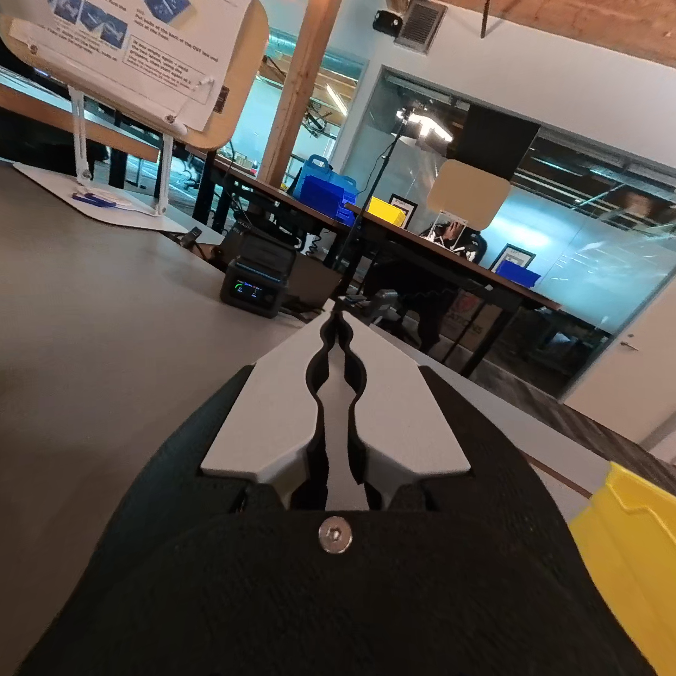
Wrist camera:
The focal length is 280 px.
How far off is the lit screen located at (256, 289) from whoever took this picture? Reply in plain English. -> The lit screen located at (256, 289) has a depth from the camera of 355 millimetres.
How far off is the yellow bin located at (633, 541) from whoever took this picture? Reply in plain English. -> The yellow bin located at (633, 541) has a depth from the camera of 128 millimetres.
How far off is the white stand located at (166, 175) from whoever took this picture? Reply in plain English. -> The white stand located at (166, 175) has a depth from the camera of 500 millimetres.
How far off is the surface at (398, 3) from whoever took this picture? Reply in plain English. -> The surface at (398, 3) has a depth from the camera of 2952 millimetres.
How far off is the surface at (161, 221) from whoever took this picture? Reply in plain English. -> The surface at (161, 221) has a depth from the camera of 530 millimetres.
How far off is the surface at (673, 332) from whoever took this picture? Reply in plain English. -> The surface at (673, 332) has a depth from the camera of 2905 millimetres.
